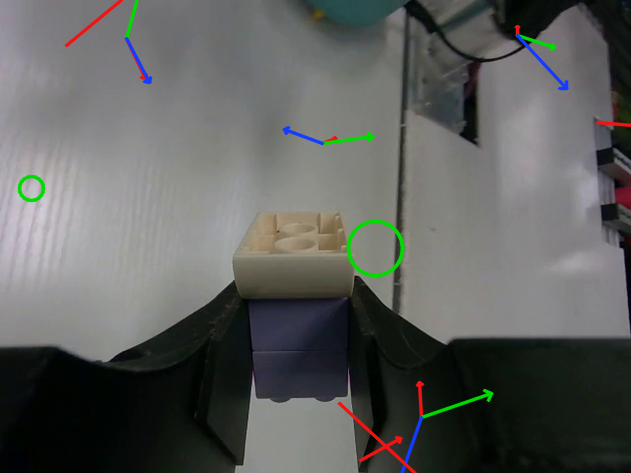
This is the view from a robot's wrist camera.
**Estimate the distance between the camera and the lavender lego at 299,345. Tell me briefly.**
Estimated at 0.124 metres.

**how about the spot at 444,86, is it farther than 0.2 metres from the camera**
yes

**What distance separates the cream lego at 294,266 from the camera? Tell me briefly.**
Roughly 0.102 metres from the viewpoint.

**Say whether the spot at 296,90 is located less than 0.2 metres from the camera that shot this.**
no

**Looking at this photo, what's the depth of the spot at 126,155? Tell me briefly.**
The camera is 0.242 metres from the spot at 126,155.

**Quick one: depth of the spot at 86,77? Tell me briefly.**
I'd say 0.234 metres.

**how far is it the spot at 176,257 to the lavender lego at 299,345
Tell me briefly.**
Roughly 0.157 metres.

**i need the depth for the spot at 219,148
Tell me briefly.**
Close to 0.280 metres.

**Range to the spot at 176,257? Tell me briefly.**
I'd estimate 0.253 metres.

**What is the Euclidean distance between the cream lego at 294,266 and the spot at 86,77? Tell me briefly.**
Roughly 0.217 metres.

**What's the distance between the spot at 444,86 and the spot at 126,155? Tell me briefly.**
roughly 0.352 metres

